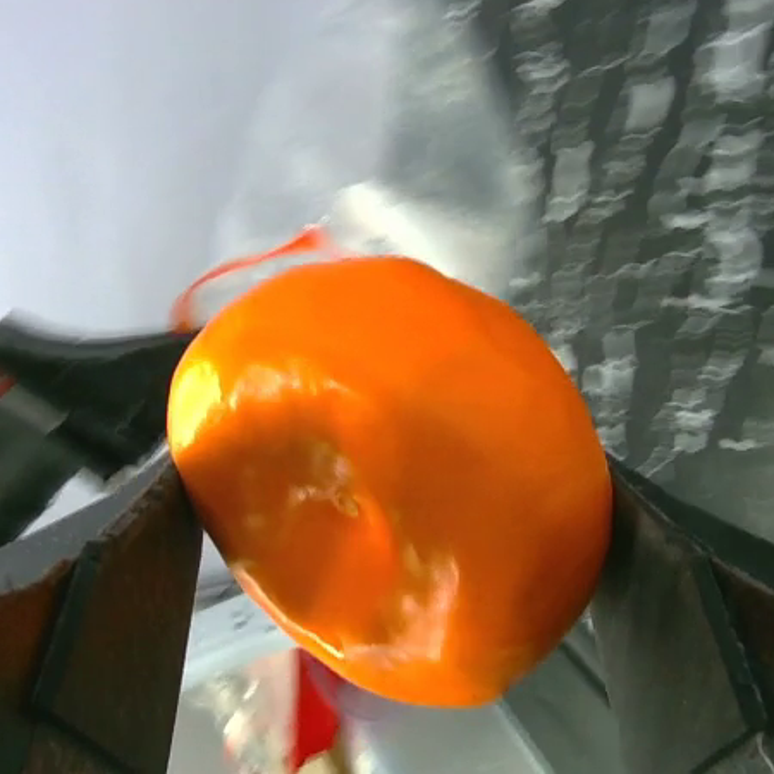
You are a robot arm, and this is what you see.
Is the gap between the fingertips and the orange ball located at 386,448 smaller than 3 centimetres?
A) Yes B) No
B)
